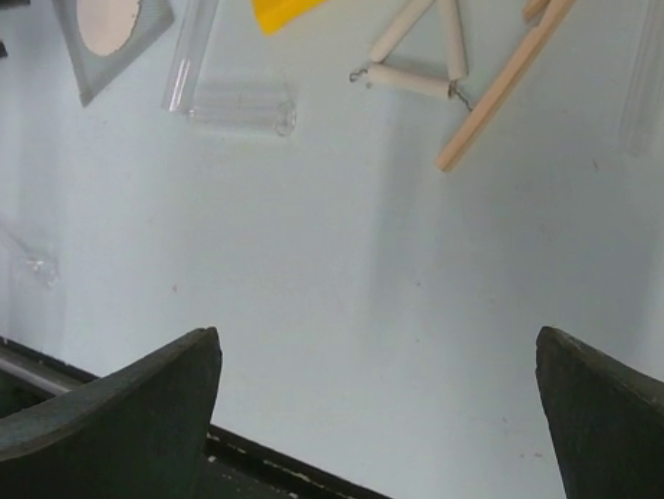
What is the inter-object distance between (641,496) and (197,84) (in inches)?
16.16

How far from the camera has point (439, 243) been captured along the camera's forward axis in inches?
12.59

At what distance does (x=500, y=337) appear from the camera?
0.978ft

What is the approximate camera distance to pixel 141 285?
18.38 inches

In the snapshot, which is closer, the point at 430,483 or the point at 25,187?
the point at 430,483

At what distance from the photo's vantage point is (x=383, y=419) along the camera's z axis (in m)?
0.339

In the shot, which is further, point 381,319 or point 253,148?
point 253,148

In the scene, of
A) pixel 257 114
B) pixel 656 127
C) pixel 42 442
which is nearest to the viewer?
pixel 42 442

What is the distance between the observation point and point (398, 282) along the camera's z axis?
33.4 centimetres

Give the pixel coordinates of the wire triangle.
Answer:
[417,38]

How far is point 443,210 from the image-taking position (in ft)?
1.045

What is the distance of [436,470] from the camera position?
31.8 centimetres

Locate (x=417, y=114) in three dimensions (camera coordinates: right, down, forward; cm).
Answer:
(5.0, -7.8, 32.8)

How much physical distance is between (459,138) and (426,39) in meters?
0.066

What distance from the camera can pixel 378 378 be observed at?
34.1 cm

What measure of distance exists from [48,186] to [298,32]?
301 mm

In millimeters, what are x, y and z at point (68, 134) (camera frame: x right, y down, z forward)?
(-233, -101, 522)

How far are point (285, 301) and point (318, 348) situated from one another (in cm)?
4.1
